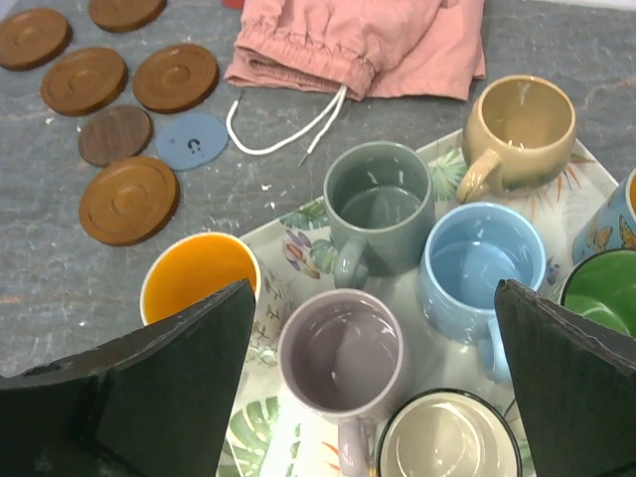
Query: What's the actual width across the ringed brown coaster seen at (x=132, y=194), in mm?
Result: 107 mm
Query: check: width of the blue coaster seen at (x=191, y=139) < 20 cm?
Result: Yes
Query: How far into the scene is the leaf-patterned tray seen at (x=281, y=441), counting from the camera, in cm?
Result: 36.3 cm
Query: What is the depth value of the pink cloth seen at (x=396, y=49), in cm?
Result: 48.8 cm
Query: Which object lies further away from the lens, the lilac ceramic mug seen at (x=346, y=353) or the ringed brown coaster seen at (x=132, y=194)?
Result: The ringed brown coaster
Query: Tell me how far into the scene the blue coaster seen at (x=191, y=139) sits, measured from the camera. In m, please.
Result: 0.507 m
